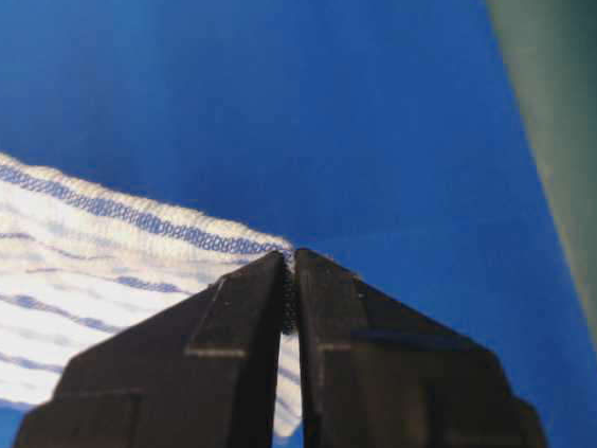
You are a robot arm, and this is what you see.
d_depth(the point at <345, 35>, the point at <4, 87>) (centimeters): 6.2
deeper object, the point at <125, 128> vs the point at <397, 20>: point at <397, 20>
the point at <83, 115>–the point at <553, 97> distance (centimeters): 29.0
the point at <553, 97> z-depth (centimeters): 44.5
